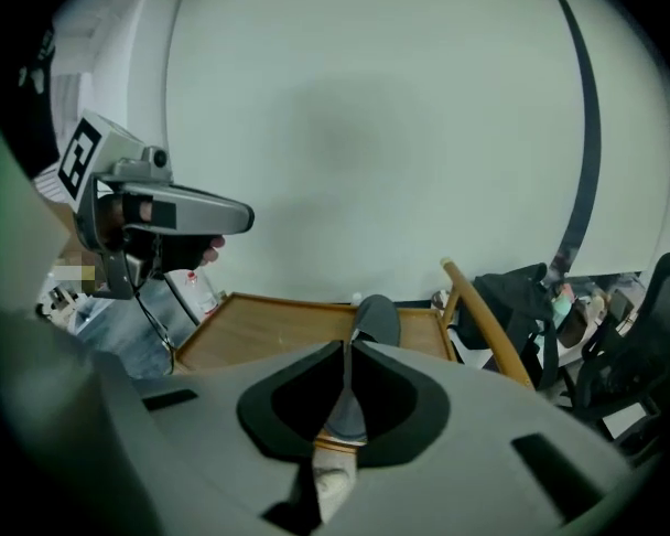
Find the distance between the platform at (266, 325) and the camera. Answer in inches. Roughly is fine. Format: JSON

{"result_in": 17}

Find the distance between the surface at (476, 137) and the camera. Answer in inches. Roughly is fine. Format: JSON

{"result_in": 12}

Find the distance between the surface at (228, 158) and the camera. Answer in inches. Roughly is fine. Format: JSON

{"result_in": 19}

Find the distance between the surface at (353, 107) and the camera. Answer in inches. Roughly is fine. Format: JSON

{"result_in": 14}

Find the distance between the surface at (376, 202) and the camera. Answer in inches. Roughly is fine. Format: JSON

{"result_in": 19}

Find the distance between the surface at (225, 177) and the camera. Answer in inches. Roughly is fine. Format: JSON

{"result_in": 20}

